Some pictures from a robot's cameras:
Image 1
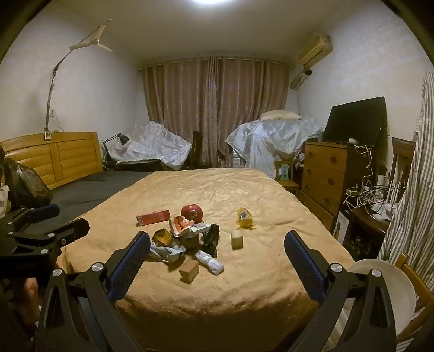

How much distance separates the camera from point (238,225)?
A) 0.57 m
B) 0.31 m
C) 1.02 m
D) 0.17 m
A)
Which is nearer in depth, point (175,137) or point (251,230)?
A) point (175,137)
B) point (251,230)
B)
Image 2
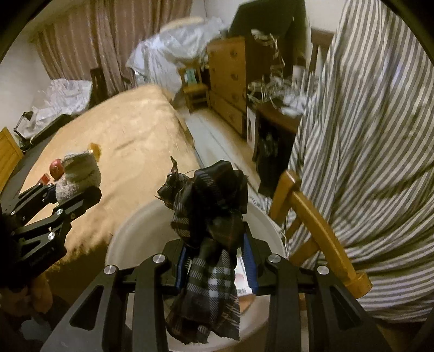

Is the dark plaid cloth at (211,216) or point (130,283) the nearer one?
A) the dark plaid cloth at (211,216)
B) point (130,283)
B)
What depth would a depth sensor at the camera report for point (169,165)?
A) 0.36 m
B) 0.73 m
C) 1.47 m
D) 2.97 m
A)
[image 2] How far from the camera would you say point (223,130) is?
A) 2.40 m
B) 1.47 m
B)
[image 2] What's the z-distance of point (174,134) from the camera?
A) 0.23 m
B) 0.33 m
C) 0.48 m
C)
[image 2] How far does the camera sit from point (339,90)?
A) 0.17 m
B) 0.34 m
B)
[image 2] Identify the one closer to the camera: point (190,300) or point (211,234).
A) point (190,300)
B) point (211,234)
A)
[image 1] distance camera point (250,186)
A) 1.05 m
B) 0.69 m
A)
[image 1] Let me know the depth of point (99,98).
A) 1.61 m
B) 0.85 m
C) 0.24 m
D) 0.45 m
A)
